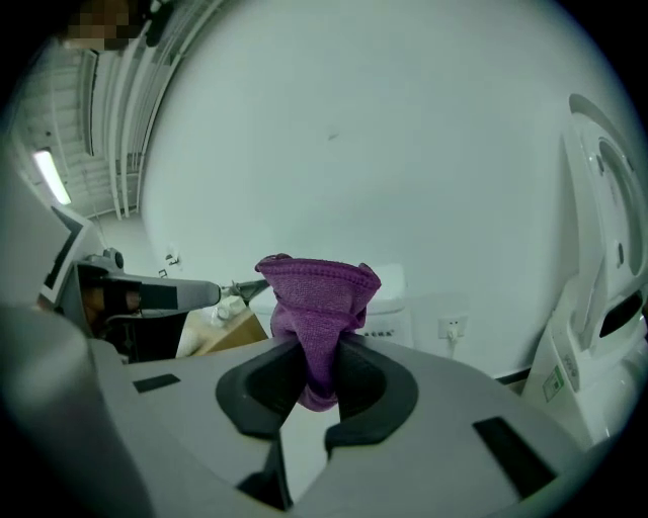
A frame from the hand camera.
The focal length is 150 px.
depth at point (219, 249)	74.1 centimeters
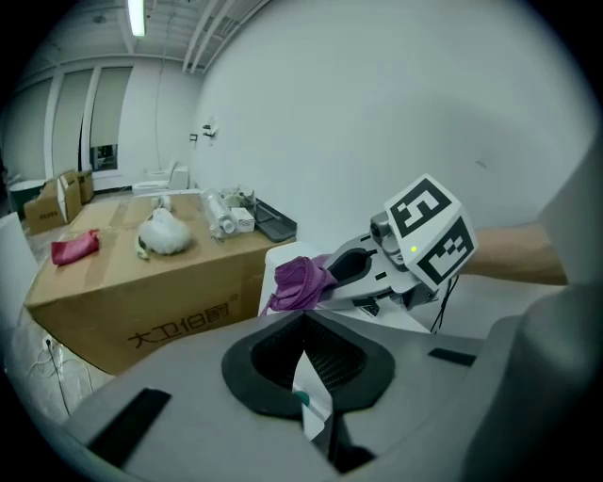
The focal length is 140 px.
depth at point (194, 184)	173.1 centimeters
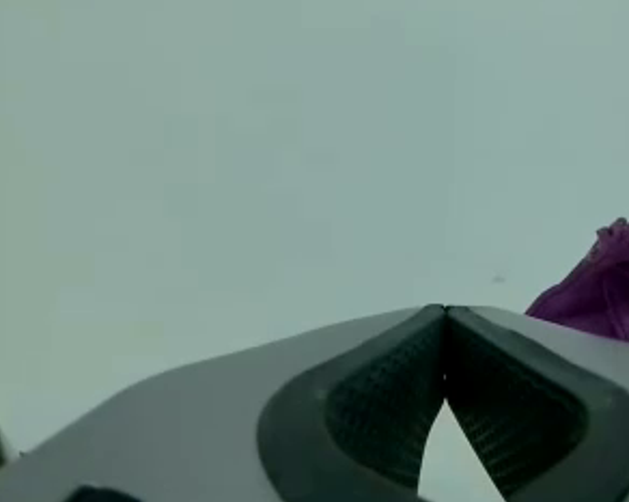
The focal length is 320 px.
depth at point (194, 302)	43.8 centimeters
